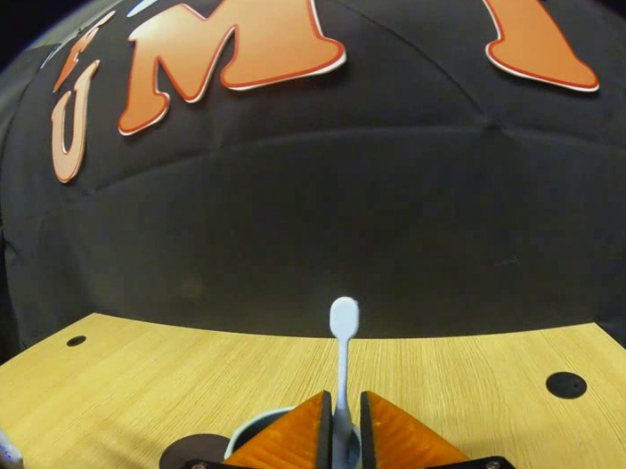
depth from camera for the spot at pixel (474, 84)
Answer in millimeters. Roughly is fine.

226 millimeters, roughly.

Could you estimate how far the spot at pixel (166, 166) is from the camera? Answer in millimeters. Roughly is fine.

Its depth is about 360 millimeters.

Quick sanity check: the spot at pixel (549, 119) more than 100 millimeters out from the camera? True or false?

True

